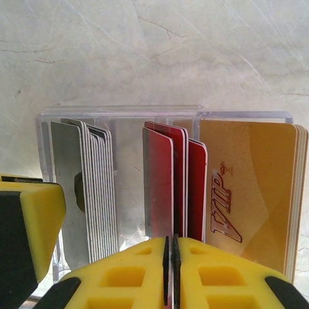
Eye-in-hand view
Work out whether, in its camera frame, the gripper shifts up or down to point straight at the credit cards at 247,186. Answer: up
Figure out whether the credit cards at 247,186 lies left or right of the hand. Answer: right
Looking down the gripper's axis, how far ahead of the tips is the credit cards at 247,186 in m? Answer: 0.013 m
